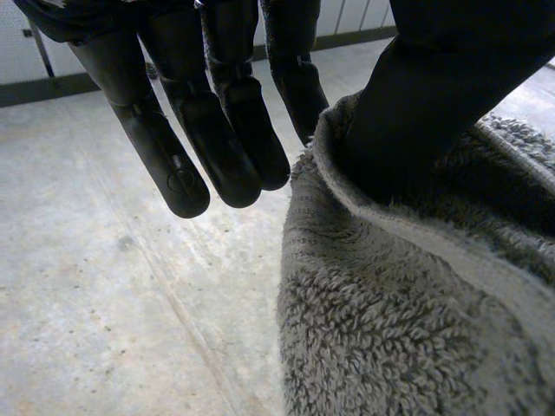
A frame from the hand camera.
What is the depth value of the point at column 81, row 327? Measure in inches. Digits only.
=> 27.8
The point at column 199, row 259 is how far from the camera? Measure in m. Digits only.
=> 0.859
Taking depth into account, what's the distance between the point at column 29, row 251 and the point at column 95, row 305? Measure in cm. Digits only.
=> 23.1
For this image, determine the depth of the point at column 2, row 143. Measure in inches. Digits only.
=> 40.7
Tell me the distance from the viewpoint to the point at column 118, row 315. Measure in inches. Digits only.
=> 28.9
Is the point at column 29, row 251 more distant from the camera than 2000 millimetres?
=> Nope.
